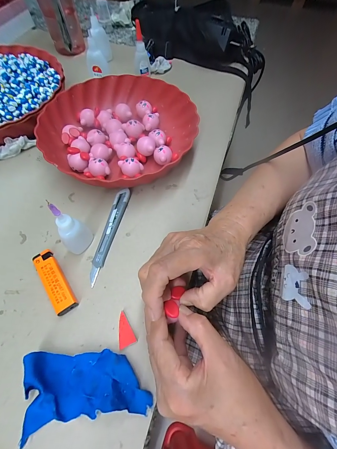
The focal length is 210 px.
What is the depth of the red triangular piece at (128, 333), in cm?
23.0
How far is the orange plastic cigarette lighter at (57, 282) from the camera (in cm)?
25.2
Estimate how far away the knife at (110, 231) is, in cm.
28.4
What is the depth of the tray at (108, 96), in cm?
35.3
